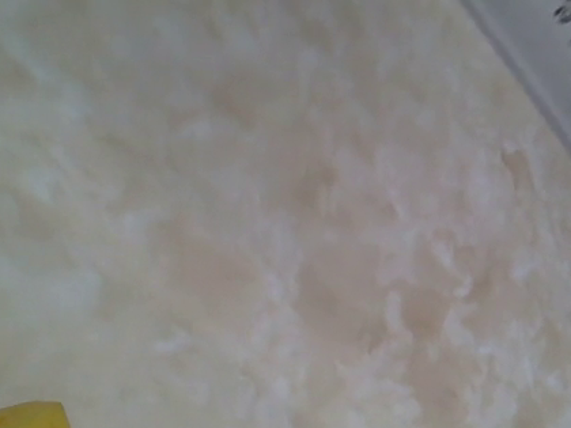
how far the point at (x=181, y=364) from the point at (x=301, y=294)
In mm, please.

~73 mm

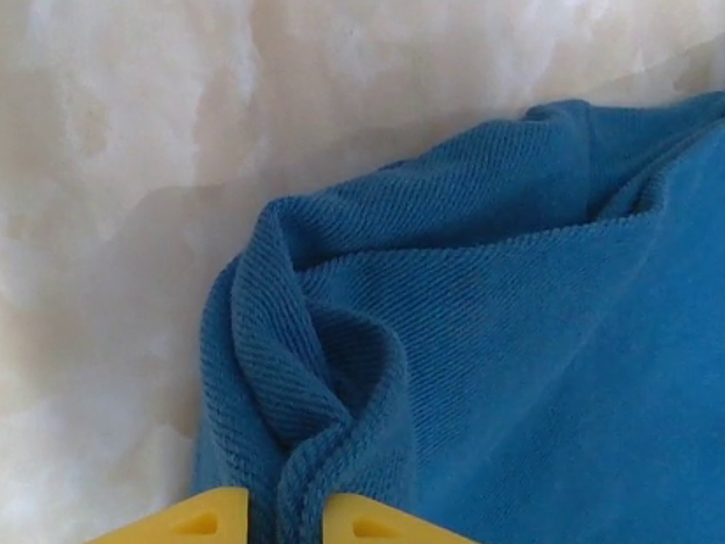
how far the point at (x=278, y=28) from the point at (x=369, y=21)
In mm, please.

~26 mm

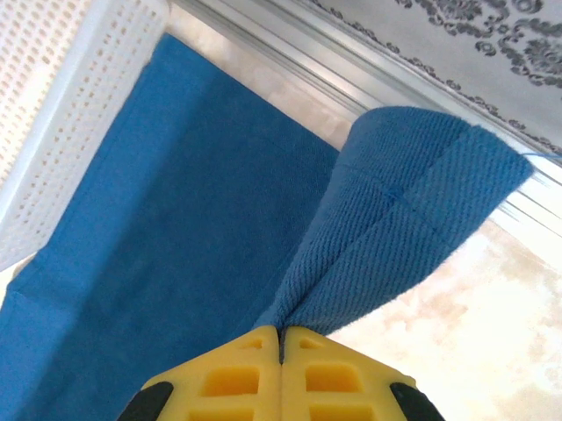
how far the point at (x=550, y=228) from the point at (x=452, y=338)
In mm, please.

~109 mm

